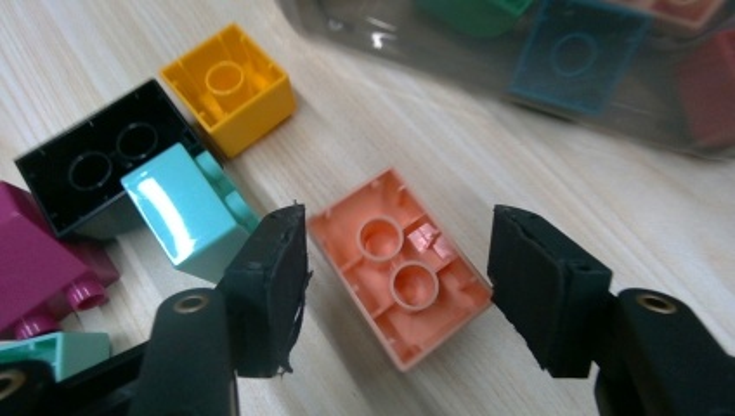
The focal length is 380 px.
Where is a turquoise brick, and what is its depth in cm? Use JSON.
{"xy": [188, 212], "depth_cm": 9.9}
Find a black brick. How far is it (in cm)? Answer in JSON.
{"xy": [96, 177], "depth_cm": 11.6}
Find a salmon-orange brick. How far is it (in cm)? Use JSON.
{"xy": [403, 278], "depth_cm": 10.7}
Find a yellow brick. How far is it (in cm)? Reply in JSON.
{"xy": [229, 85], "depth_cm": 13.1}
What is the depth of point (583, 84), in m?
0.125
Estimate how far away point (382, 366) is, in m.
0.116
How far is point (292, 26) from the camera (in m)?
0.159
